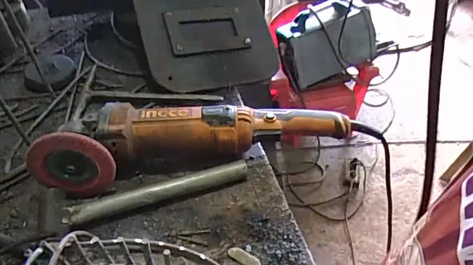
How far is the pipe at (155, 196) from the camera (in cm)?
46.2
